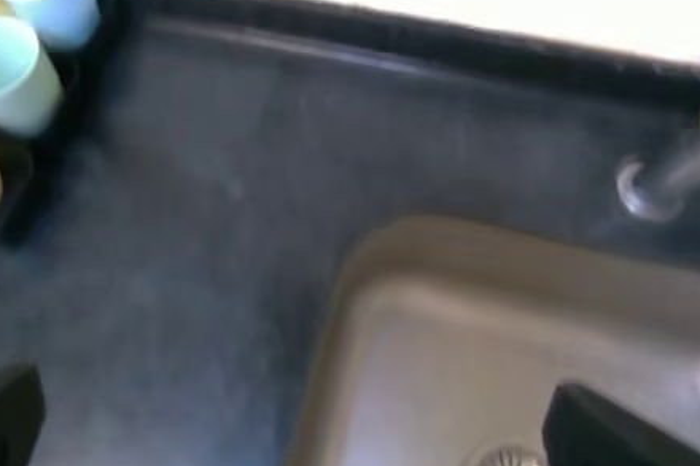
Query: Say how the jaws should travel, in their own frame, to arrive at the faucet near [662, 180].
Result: Right: 26.6cm; down: 8.0cm; forward: 28.3cm
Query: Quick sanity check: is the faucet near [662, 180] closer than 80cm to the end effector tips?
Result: Yes
